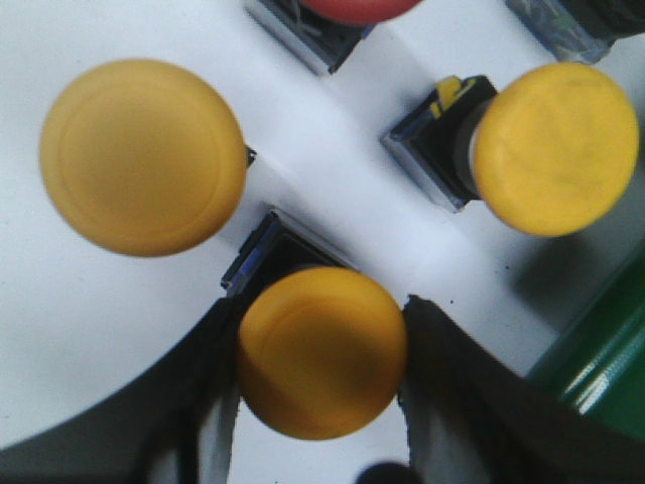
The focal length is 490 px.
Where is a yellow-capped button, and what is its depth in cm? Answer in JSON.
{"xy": [144, 150], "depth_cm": 9.3}
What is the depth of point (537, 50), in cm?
18.3
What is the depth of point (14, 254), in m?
0.16
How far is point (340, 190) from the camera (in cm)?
17.9
